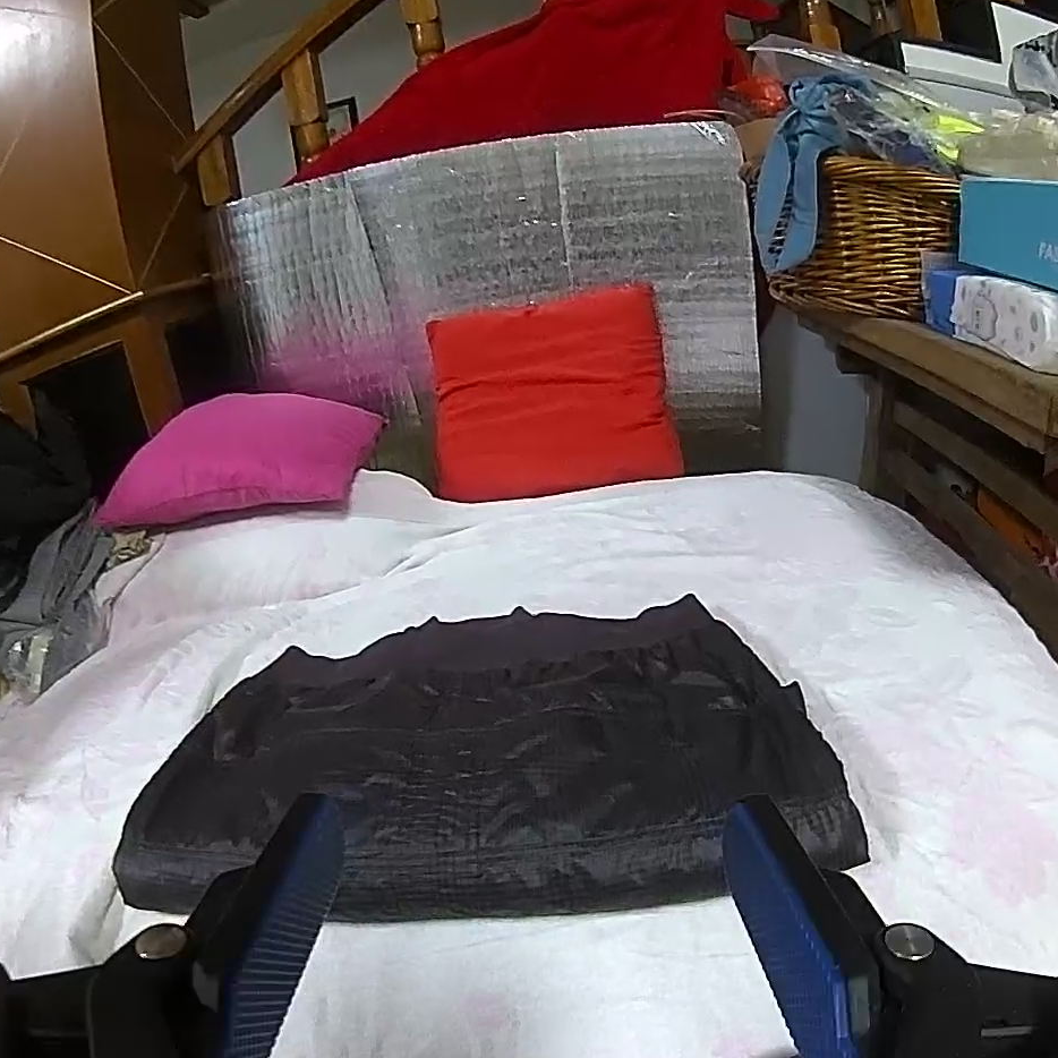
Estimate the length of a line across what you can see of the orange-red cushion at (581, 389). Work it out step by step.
Physical size: about 39.2 cm
Opposite edges: (435, 411), (665, 378)
Size in pixels = sqrt((665 - 435)^2 + (411 - 378)^2) = 232 px
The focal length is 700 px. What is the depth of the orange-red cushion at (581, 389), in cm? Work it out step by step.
Depth = focal length * physical size / size in pixels = 700 * 39.2 / 232 = 118.3 cm
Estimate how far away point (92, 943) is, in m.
0.405
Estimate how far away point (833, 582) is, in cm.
69.6
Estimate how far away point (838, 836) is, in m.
0.384
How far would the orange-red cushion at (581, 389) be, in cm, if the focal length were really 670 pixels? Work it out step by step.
Depth = focal length * physical size / size in pixels = 670 * 39.2 / 232 = 113.2 cm
